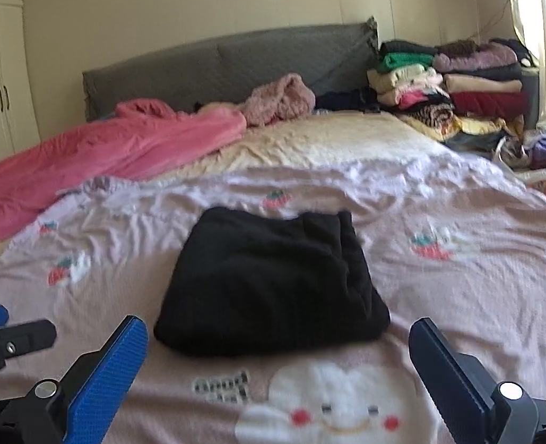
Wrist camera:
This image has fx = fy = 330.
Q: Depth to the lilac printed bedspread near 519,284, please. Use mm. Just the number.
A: 281
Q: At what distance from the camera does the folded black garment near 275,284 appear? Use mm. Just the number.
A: 275
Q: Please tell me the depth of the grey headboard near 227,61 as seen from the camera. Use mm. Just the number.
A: 1997
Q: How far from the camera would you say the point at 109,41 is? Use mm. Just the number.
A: 2074
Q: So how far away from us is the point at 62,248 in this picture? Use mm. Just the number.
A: 523
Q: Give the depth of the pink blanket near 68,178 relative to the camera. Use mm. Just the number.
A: 861
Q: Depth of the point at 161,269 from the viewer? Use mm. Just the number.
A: 432
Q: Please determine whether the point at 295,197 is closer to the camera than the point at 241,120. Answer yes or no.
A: Yes
